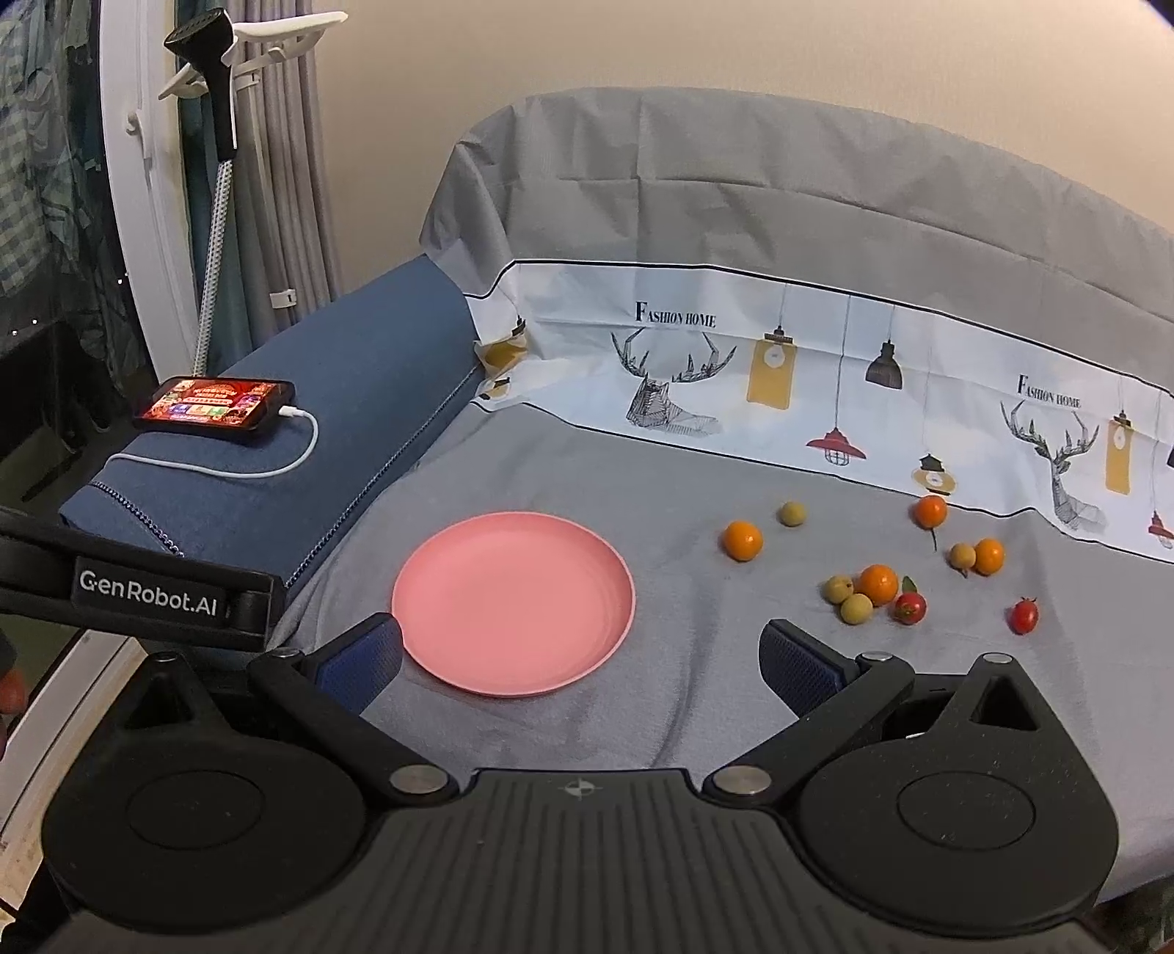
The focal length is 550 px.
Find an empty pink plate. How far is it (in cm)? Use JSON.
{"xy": [513, 602], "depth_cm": 46.3}
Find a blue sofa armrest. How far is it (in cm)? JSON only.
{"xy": [293, 425], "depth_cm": 42.9}
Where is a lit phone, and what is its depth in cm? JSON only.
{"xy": [213, 407], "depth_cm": 39.7}
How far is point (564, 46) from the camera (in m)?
0.703
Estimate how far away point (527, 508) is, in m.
0.568
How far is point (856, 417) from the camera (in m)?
0.687
